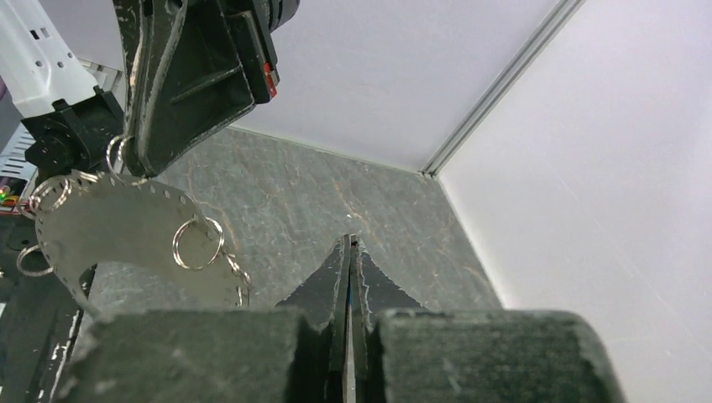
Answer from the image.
Camera distance of the spot at pixel 77,151? Answer in centimeters.
Answer:
38.1 centimeters
Camera distance of the spot at pixel 499,27? Answer in centimeters.
Answer:
76.7 centimeters
Camera distance of the spot at pixel 678,307? Answer in centimeters.
Answer:
53.6 centimeters
Camera distance of the spot at pixel 463,76? Answer in centimeters.
Answer:
83.9 centimeters
Camera distance of the spot at pixel 703,141? Answer in centimeters.
Answer:
54.5 centimeters
Camera distance of the spot at pixel 438,247? Answer in centimeters.
Answer:
77.6 centimeters
At what distance from the camera does the spot at pixel 104,85 appear? Answer in centimeters.
Answer:
62.8 centimeters
